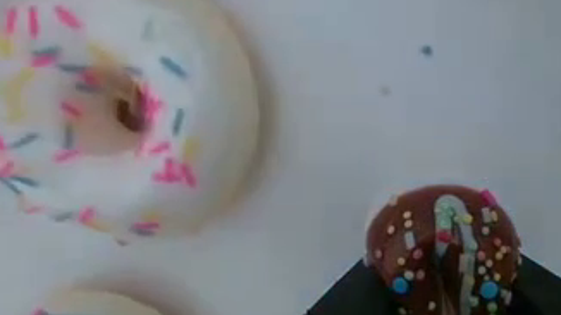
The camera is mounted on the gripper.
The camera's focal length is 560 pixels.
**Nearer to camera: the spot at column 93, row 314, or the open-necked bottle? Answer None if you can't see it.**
None

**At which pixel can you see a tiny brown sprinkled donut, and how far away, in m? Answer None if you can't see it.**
column 446, row 252, 0.08m

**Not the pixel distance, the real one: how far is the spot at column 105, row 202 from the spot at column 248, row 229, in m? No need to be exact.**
About 0.03m.

